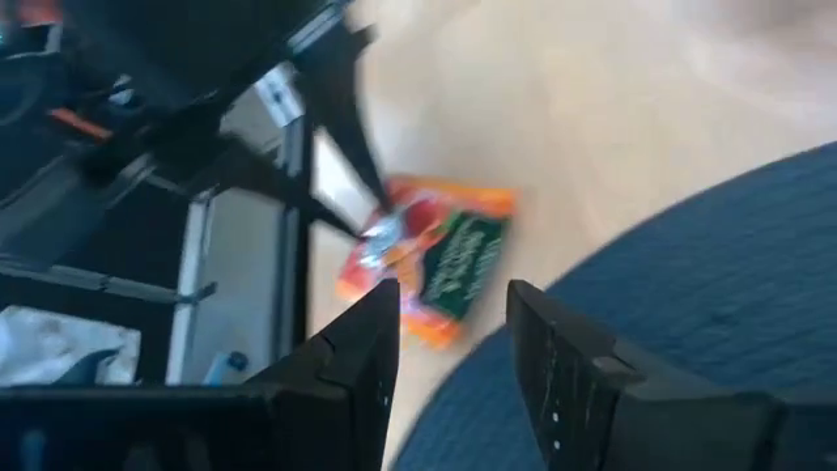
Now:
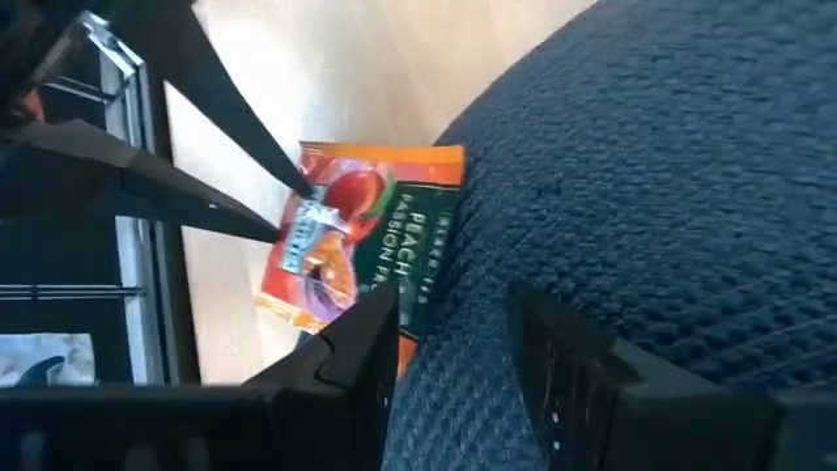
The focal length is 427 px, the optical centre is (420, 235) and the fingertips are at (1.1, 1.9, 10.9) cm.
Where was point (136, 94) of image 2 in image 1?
[288, 138]
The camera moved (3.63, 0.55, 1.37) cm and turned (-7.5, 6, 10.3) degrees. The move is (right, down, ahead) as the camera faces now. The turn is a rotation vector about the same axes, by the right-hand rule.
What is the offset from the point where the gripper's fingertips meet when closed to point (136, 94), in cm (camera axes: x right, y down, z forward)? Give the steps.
Match in image 1: (288, 138)
Lens distortion: small
With the camera's turn undone = (288, 138) rotated by (7.5, -6, -10.3) degrees = (209, 104)
Disparity in x = 209 − 136 = 73 px
Pixels from centre = 209 − 420 = -211 px
Depth = (focal length × move right − pixels from centre × move ahead) ÷ disparity = (427 × 3.63 − (-211) × 1.37) ÷ 73 = (1550.01 − (-289.07)) ÷ 73 = 1839.08 ÷ 73 = 25.2 cm
Right of the camera ≈ -17.0 cm
Down from the camera ≈ -8.4 cm
From the fingertips = (right, down, depth) − fingertips = (-17.0, -8.4, 25.2) − (1.1, 1.9, 10.9) = (-18.1, -10.3, 14.3) cm
Between the fingers? no
